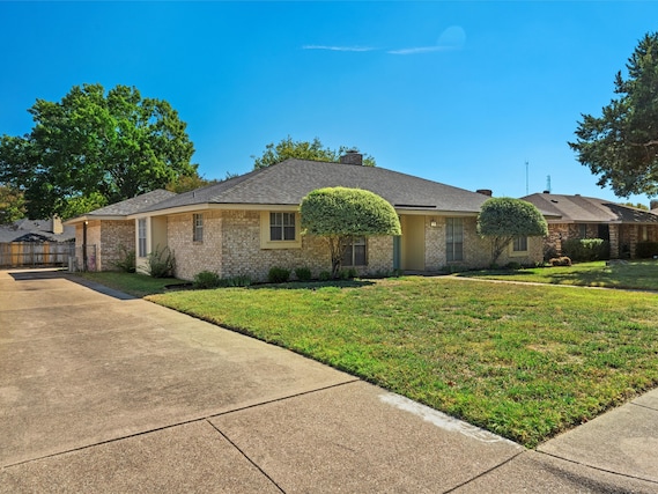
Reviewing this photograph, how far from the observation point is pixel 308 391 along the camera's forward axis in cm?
441

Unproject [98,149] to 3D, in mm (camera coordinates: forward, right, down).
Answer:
(33303, -16943, -7159)

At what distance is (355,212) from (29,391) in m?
10.1

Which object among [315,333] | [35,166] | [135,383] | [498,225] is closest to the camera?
[135,383]

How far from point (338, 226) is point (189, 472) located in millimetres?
10687

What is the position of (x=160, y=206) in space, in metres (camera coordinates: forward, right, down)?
(17.29, -6.46, -1.55)

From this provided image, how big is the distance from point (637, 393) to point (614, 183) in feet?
81.0

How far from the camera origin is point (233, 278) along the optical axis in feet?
44.4

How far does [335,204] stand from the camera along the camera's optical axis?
13.4 metres

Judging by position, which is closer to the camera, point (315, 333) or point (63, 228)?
point (315, 333)

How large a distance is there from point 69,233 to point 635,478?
4228 centimetres

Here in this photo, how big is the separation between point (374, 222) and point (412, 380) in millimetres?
9408

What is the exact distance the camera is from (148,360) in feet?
18.4

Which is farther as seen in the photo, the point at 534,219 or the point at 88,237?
the point at 88,237

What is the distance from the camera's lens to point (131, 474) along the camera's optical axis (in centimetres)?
290

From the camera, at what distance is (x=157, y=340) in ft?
22.1

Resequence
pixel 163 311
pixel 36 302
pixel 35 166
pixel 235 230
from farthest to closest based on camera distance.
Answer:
pixel 35 166, pixel 235 230, pixel 36 302, pixel 163 311

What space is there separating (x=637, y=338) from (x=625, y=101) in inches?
748

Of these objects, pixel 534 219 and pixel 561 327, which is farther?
pixel 534 219

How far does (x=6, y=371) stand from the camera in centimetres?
523

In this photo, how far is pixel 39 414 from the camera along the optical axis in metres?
3.93

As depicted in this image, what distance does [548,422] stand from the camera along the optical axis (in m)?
3.53

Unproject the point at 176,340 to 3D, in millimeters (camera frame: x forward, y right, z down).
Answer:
(6707, -2265, 1391)
